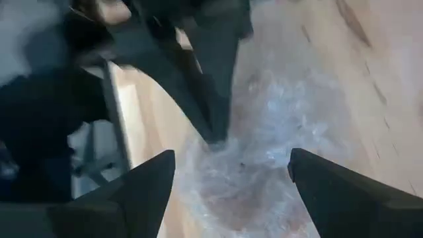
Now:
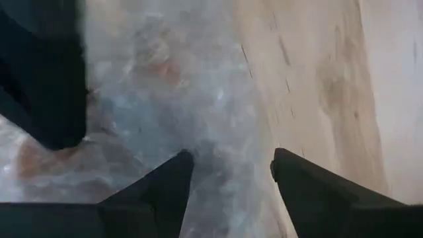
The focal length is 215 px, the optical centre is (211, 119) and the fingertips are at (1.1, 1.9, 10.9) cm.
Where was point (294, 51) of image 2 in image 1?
[389, 92]
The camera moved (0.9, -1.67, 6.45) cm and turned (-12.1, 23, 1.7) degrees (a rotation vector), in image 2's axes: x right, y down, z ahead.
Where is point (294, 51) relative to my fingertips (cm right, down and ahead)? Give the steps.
Same point in image 1: (389, 92)
Lens distortion: small, but the shift is too small to rely on once the turn is undone
Depth by eye: about 16.4 cm
Right of the camera = (x - centre x) * depth / focal length = (294 - 211) * 16.4 / 215 = 6.3 cm
Down from the camera = (y - centre y) * depth / focal length = (51 - 119) * 16.4 / 215 = -5.2 cm
From the fingertips = (right, down, depth) - fingertips = (6.3, -5.2, 16.4) - (1.1, 1.9, 10.9) = (5.2, -7.1, 5.5) cm
If I closed now, would that point be between the fingertips? no
